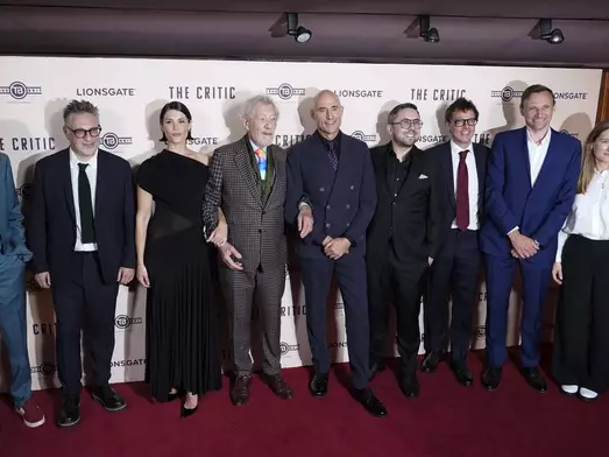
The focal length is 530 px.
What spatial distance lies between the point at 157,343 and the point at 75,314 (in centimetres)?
50

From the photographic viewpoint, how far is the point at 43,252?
9.42 ft

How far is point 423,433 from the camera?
9.99 feet

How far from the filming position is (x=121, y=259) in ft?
9.79

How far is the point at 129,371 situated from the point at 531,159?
116 inches

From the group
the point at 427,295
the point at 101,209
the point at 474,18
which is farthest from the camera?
the point at 474,18

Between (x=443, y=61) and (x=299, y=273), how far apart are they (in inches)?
109

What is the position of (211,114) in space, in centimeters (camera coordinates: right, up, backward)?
(-60, 73, -335)

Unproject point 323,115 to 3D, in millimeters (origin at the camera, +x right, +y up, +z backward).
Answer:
(106, 647, -3044)

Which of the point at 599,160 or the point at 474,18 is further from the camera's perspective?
the point at 474,18

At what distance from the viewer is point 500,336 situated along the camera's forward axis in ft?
11.5

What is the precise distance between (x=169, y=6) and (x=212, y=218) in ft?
6.65

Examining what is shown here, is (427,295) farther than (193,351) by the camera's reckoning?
Yes

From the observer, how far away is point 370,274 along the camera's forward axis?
10.8 feet

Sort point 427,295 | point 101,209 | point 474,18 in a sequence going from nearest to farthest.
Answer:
point 101,209 < point 427,295 < point 474,18

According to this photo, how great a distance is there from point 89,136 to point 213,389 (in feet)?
5.41

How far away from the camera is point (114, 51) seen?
4393 millimetres

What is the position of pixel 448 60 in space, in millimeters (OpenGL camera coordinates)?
(1365, 1596, -5071)

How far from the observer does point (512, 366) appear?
3833mm

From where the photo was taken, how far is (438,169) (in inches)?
127

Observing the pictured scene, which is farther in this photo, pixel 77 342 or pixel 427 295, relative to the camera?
pixel 427 295

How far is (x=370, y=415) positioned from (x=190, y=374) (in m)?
1.11

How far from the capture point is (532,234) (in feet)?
10.8
